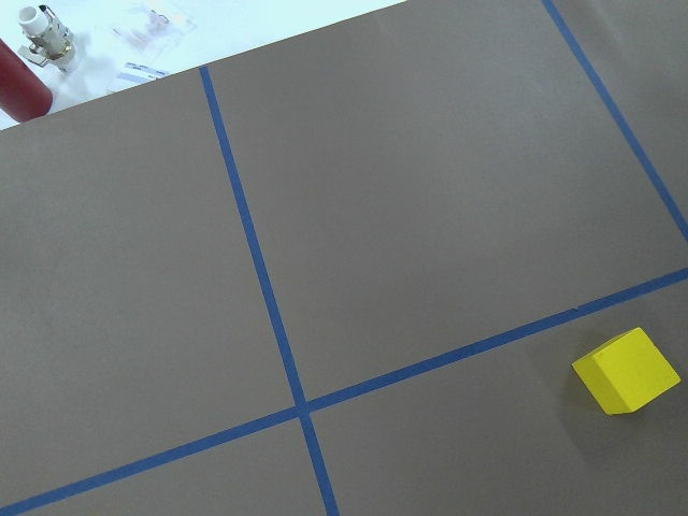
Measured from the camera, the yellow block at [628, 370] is 39.8 cm away.
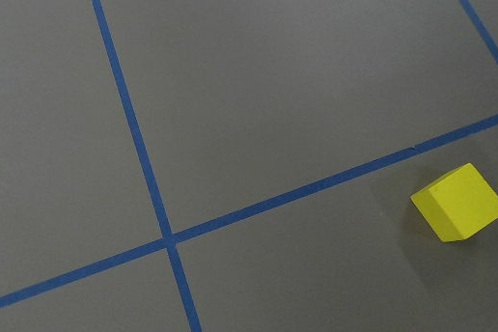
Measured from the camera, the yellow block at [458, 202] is 39.8 cm away.
